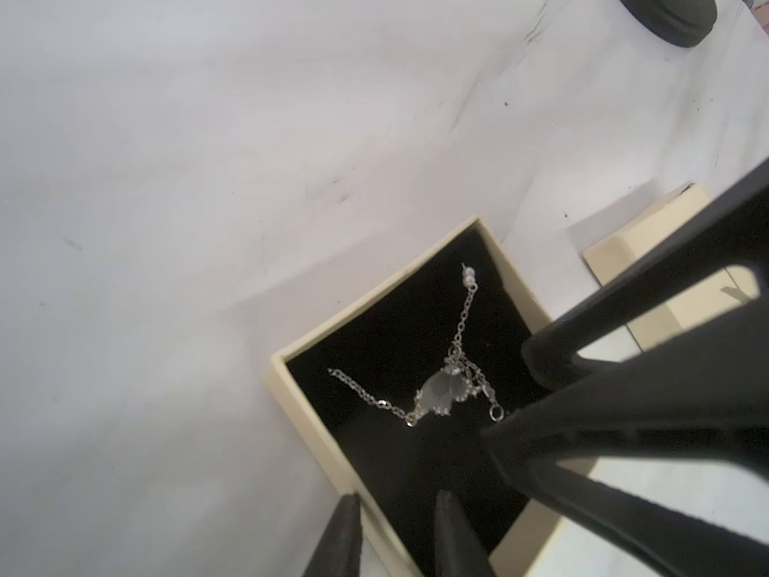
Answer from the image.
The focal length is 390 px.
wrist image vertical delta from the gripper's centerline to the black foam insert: 0.8 in up
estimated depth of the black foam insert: 4.8 in
